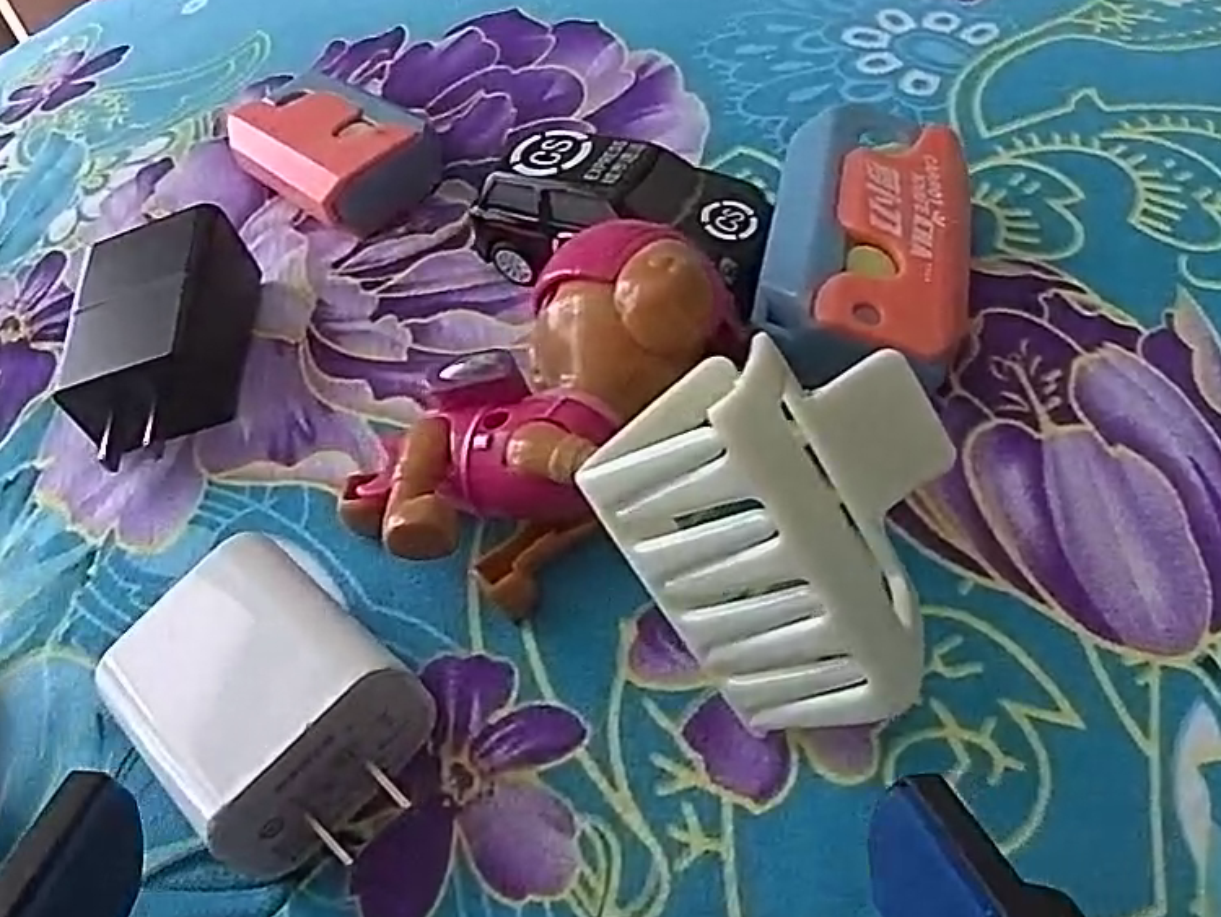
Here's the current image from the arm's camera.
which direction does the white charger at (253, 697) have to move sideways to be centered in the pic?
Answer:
right
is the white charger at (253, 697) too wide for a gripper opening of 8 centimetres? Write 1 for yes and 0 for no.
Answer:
0
